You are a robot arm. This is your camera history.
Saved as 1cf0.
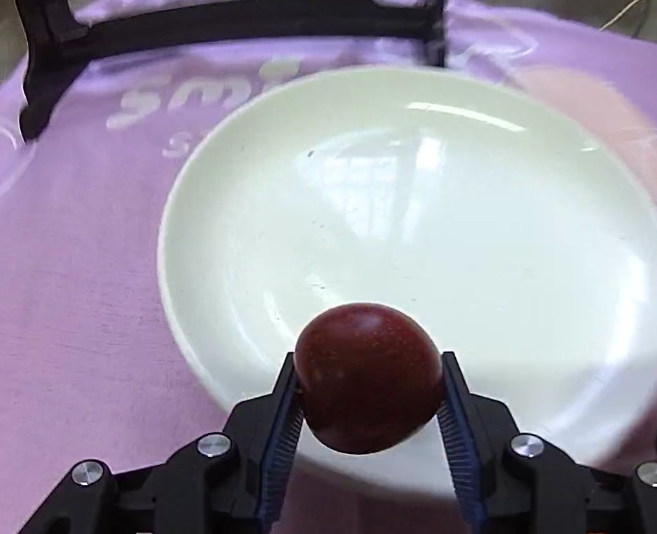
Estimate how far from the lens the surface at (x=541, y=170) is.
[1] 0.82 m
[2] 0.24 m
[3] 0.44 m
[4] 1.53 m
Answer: 2
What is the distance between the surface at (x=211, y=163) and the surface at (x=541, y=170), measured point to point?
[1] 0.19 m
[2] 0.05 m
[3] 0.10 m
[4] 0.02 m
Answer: 1
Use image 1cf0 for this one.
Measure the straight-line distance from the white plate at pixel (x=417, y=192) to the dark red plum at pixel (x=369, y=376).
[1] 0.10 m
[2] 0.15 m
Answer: 2
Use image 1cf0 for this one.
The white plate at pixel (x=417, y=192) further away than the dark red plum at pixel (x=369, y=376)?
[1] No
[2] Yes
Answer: 2
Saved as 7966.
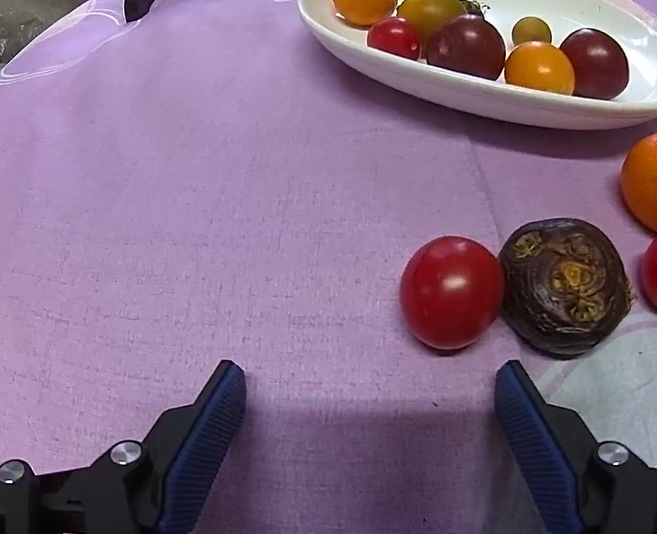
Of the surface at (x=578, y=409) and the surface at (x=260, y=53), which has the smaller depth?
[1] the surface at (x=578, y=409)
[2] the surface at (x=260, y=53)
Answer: 1
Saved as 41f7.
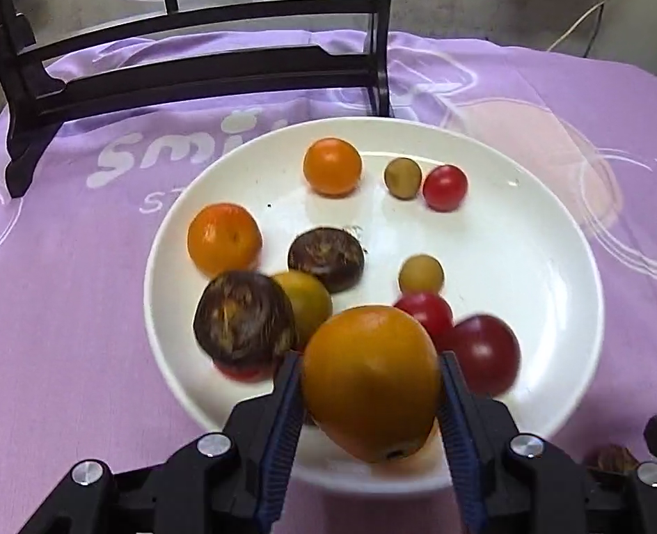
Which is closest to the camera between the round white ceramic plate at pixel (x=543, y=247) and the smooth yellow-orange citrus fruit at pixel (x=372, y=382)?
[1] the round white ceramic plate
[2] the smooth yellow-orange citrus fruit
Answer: 2
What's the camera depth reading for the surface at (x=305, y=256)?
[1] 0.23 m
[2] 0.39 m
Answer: 1
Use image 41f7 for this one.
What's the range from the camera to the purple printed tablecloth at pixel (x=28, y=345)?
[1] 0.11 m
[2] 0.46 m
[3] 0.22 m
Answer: 3
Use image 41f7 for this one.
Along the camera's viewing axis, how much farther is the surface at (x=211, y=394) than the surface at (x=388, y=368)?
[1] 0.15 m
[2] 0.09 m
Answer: 2
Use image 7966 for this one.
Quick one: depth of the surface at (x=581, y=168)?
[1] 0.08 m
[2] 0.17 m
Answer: 2
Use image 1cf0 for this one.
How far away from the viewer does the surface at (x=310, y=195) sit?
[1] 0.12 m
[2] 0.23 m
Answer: 2
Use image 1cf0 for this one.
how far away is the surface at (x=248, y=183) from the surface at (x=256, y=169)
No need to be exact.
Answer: 0.01 m.
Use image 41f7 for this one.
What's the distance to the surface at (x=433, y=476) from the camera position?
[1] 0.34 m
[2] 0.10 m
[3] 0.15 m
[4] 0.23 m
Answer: 3
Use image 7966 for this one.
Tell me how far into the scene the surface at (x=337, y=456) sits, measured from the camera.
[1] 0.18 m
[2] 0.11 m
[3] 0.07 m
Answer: 2
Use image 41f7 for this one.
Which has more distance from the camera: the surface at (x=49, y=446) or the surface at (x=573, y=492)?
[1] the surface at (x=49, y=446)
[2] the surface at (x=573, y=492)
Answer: 1
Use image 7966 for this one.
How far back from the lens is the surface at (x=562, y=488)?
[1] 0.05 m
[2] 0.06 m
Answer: 2
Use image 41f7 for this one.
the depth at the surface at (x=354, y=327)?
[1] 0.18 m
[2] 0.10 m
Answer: 2
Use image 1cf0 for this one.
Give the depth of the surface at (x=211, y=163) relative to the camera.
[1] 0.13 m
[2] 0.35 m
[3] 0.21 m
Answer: 3
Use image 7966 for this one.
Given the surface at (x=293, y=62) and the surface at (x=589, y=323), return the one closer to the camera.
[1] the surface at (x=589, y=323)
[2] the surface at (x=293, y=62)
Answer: 1
